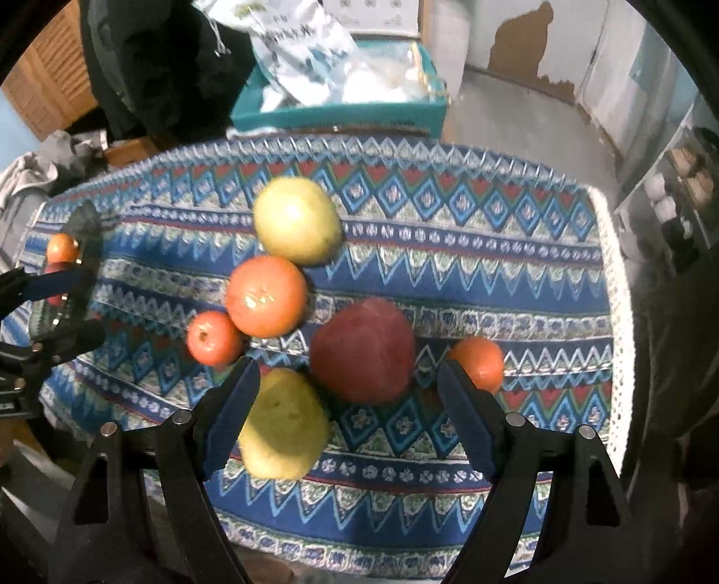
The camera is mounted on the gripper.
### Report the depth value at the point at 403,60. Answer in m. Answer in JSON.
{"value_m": 0.300}

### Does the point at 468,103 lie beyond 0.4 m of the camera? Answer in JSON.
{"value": true}

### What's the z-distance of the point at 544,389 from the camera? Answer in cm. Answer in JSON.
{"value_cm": 18.1}

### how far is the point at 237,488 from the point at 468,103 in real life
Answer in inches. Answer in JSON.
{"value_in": 51.7}

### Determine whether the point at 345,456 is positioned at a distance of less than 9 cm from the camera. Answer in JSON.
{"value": false}

